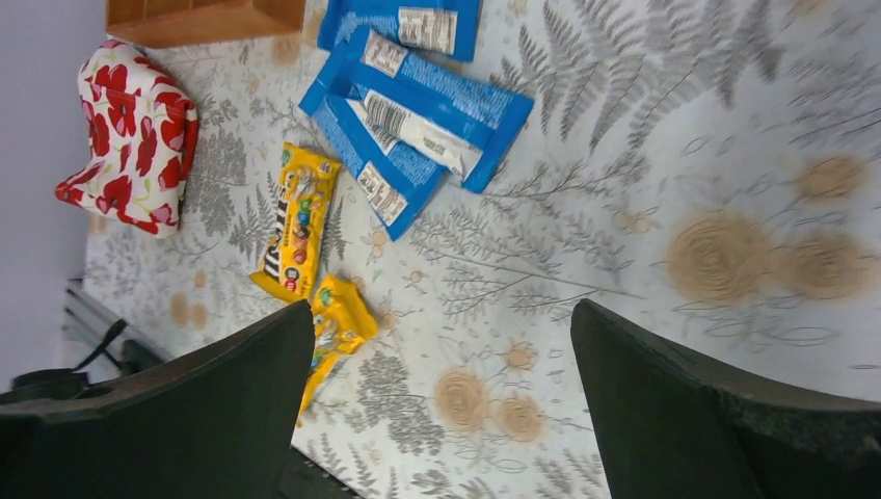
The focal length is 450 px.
How far does the blue candy bag at (457, 116) lie from the point of view of this shot? Use a full sentence. -> The image puts the blue candy bag at (457, 116) at a depth of 10.7 inches.
How far does the yellow bag at (286, 278) lie from the point of view of this shot? Use a full sentence. -> The image puts the yellow bag at (286, 278) at a depth of 14.2 inches.
From the jaws, how far left or right is the yellow bag at (286, 278)? Use a full sentence. -> To line the gripper up with the yellow bag at (286, 278), it needs to move 5.0 inches to the left.
What lateral offset separates the blue candy bag at (457, 116) from the gripper's fingertips? Use a full sentence. -> The left-right offset of the blue candy bag at (457, 116) with respect to the end effector is 0.3 inches to the right.
